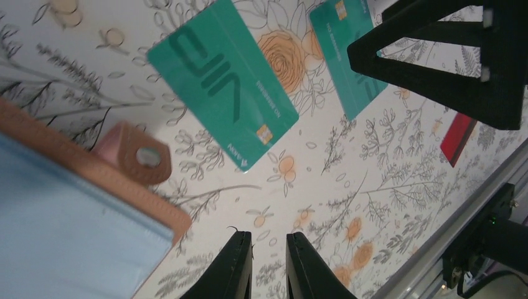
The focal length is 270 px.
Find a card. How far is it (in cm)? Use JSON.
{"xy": [210, 62], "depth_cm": 14.1}
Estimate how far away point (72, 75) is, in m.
0.112
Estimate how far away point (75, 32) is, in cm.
10.9
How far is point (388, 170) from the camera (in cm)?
25.2
